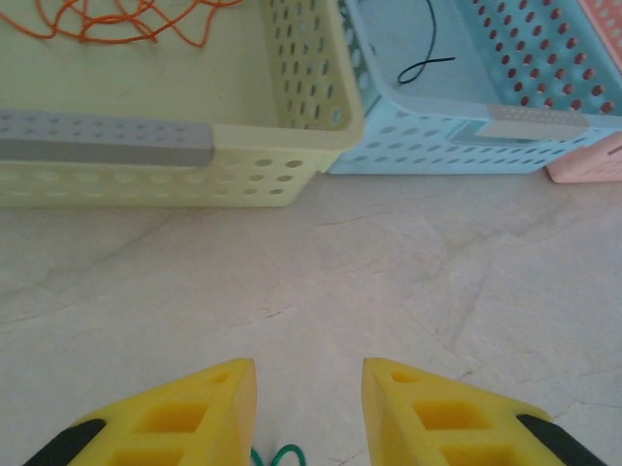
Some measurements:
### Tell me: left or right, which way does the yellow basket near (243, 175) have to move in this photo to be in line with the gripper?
Right.

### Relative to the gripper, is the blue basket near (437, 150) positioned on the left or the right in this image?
Right.

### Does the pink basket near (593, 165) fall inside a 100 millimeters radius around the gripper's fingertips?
No.

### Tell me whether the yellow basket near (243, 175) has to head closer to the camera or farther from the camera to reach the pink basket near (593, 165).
Farther.

